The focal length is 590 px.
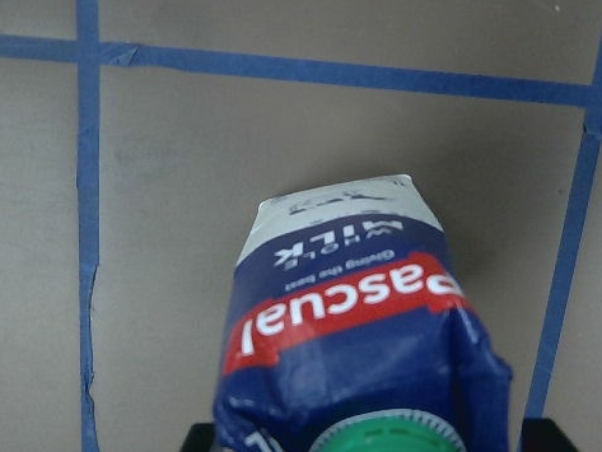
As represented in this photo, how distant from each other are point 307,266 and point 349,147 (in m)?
0.144

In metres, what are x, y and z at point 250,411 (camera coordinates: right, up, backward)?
(-0.010, -0.036, -0.115)

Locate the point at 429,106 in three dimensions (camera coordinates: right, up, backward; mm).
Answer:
(60, 56, -274)

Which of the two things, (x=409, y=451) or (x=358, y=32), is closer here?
(x=409, y=451)

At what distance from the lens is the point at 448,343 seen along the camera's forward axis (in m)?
0.116

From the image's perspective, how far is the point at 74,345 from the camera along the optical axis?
31.2 cm

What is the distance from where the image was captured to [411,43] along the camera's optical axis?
0.875 feet

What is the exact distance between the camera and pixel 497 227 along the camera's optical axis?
28.8 centimetres

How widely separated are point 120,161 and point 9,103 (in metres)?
0.056

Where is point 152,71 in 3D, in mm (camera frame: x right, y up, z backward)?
(-68, 70, -274)

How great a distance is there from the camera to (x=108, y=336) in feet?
1.016

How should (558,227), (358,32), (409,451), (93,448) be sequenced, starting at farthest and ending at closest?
(93,448), (558,227), (358,32), (409,451)

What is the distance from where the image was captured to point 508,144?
10.91 inches

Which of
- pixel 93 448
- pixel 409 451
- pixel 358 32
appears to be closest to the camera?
pixel 409 451

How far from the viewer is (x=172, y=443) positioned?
0.326 metres

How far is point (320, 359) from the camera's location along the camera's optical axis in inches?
4.66

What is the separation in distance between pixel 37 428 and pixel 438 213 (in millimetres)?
242

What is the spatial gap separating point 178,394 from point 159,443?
3.3 centimetres

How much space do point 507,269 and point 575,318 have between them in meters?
0.047

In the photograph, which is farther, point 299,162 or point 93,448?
point 93,448

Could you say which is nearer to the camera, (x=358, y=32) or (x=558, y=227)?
(x=358, y=32)

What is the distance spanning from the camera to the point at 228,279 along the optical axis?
299mm

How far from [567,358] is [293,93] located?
0.644 feet
